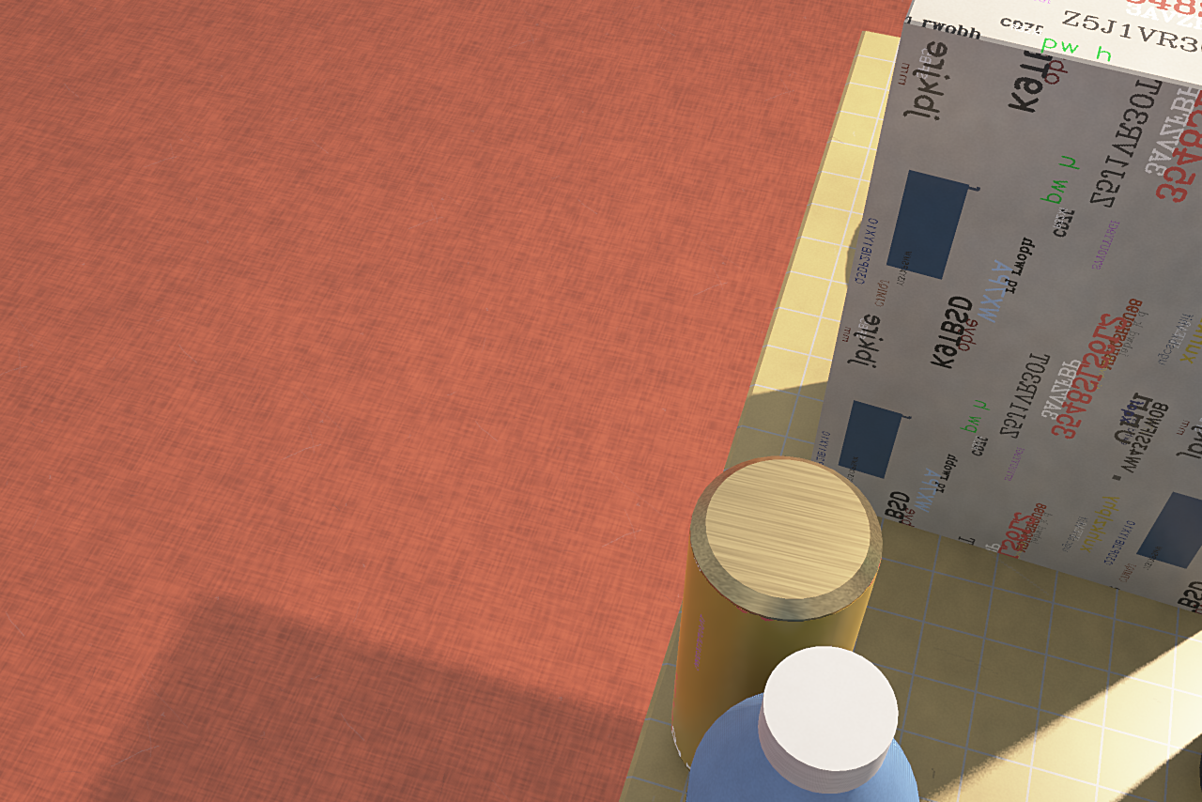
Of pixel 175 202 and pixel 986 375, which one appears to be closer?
pixel 986 375

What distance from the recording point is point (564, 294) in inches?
68.89

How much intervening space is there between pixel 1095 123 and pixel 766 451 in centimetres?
22.2

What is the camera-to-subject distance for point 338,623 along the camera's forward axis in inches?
57.81

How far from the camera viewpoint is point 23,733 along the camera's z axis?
1.393 metres

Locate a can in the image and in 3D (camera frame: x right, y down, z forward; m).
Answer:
(767, 582), at (0.044, 0.048, 0.371)

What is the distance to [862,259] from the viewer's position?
43.9cm

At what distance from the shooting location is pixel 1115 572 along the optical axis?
1.688 feet

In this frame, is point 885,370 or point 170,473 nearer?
point 885,370

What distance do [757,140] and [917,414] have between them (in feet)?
4.873

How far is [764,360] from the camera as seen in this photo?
0.589m

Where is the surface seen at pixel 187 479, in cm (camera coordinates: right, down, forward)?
(-46.9, 8.9, 157.9)

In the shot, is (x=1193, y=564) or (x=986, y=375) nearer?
(x=986, y=375)

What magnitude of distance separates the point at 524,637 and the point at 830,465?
973 millimetres

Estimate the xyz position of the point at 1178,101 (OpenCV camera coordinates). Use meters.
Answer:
(0.148, -0.077, 0.357)

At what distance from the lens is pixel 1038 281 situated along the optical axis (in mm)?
420

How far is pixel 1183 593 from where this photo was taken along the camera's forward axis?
0.509 m

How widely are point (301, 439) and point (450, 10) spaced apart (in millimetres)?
804
